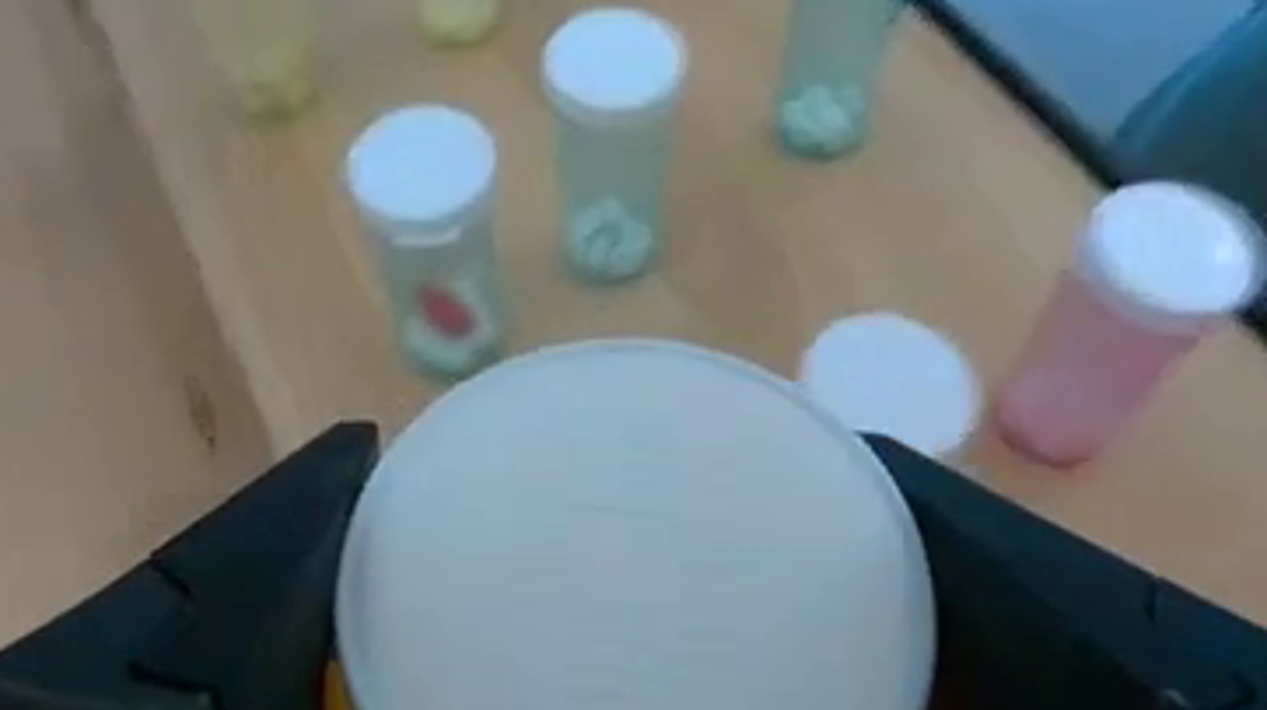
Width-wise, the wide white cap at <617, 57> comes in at 1.0 in.
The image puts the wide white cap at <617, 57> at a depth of 8.4 in.
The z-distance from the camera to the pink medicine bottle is 7.1 in.
